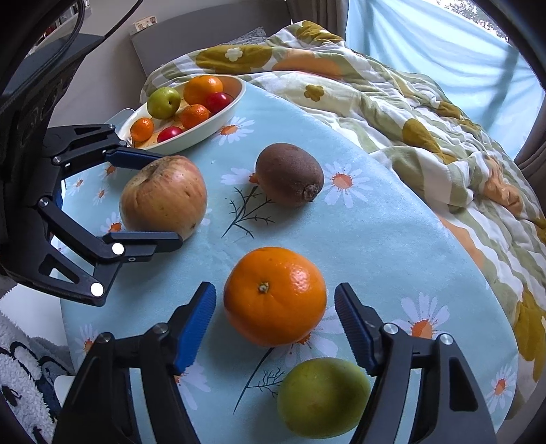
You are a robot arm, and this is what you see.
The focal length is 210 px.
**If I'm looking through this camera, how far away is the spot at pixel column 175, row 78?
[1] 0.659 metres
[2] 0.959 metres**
1

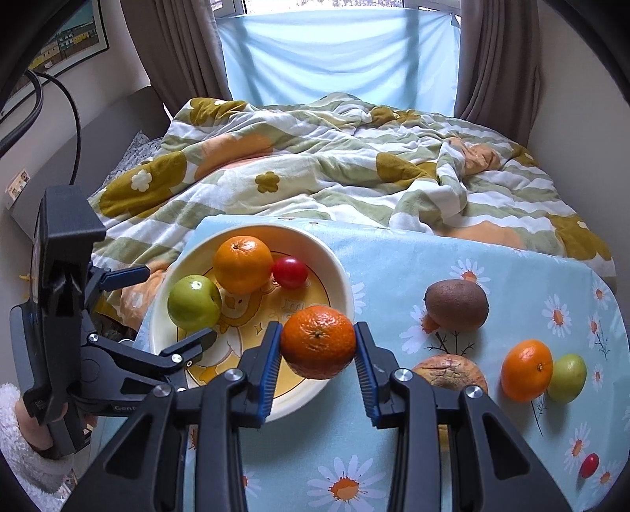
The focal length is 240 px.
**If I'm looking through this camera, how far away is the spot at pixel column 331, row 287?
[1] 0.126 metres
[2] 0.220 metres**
2

